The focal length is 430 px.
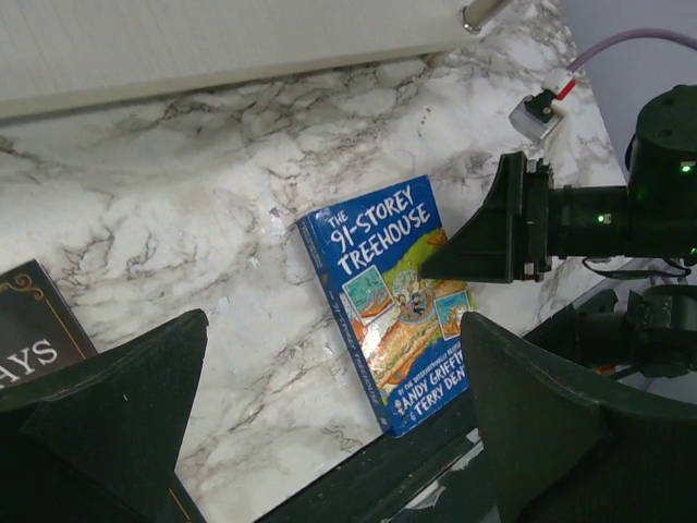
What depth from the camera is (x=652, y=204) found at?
0.971 ft

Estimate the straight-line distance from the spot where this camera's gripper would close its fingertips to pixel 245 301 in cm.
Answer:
19.4

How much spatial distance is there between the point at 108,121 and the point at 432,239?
280 mm

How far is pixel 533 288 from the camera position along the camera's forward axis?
507 mm

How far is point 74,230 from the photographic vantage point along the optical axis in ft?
0.912

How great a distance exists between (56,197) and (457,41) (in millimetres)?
372

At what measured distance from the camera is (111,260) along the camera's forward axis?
0.286 m

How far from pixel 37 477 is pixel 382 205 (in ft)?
1.081

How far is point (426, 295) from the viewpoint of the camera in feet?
1.271

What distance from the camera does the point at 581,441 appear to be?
0.072 m

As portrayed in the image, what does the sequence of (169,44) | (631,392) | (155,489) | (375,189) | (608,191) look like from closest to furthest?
(631,392) < (155,489) < (169,44) < (608,191) < (375,189)

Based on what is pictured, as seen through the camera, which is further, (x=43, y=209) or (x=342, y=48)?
(x=342, y=48)

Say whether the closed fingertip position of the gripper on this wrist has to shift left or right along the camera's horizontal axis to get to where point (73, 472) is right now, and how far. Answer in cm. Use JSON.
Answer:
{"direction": "left", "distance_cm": 4.4}

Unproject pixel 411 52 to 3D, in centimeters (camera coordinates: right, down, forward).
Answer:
(5.4, -19.5, 38.8)

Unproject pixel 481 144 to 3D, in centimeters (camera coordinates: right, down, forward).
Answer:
(15.4, -14.5, 50.5)

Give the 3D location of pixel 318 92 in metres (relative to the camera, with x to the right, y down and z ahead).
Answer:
(-0.031, -0.163, 0.397)

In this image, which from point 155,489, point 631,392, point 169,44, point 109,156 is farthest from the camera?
point 109,156

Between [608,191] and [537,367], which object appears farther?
[608,191]

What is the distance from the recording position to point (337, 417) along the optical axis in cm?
35.0

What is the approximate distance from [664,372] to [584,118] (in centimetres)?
39.5

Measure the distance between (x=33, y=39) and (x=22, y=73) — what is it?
0.021 m

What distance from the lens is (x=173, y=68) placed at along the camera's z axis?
26.5 cm

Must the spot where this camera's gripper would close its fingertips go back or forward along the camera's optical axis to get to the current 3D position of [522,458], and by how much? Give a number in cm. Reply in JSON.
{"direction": "back", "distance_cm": 5.3}

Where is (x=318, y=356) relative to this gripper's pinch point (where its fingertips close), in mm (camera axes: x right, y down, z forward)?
(-21, 55, 202)

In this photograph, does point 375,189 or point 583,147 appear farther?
point 583,147

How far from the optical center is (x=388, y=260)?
37.2 cm

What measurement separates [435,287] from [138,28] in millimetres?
297
